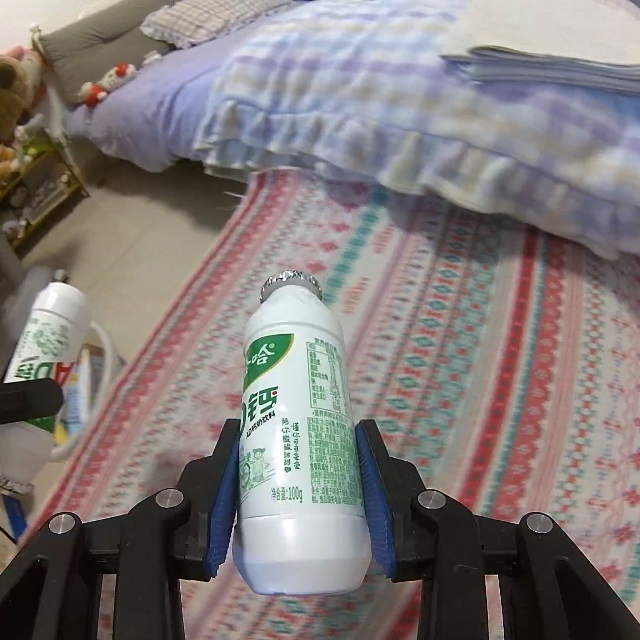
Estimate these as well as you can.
What would you say the width of the upright bottle is? (Unit: centimetres) Reply in plain English.
It's about 3.6cm across.
So how far away from us is the upright bottle in this picture? (Unit: centimetres) Reply in plain English.
Around 9.6cm.
